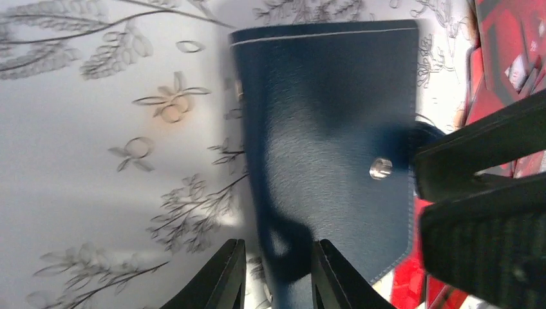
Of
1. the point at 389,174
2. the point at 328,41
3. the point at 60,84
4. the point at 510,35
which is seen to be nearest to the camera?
the point at 60,84

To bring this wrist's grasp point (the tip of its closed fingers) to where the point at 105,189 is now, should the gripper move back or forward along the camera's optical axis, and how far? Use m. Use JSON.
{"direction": "back", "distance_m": 0.024}

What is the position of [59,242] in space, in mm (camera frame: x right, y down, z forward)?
(-53, 22, 68)

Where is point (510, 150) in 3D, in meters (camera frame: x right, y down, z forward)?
(0.057, -0.001, 0.066)

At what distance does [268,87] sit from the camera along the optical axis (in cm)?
7.9

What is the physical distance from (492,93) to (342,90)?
15.9cm

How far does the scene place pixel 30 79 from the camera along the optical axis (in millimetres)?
59

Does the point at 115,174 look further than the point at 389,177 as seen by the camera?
No

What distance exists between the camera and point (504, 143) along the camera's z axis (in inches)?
2.60

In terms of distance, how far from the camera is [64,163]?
65 millimetres

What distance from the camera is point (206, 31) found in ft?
0.26

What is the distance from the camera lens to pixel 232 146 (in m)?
0.09

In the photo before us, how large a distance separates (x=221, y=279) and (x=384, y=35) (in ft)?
0.31

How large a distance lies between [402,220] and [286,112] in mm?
74

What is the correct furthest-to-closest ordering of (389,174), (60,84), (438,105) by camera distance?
(438,105), (389,174), (60,84)

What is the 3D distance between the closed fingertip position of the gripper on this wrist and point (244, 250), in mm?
12

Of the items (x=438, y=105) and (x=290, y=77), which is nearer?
(x=290, y=77)

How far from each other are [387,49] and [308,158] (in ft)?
0.16

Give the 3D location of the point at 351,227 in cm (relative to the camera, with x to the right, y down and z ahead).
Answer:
(2.9, 2.7, 10.2)

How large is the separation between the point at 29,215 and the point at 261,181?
5.6cm

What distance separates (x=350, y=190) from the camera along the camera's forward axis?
9.8 centimetres

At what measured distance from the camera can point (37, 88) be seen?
0.197 feet

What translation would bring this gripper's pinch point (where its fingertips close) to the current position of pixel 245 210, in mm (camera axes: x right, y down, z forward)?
(-12, -15, 2)

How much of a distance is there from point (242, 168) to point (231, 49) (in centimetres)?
3.7

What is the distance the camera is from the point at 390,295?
166 millimetres

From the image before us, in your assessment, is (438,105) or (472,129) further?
(438,105)

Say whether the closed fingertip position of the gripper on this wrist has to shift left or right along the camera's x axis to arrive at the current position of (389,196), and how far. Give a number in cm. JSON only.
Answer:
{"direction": "right", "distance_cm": 4.4}
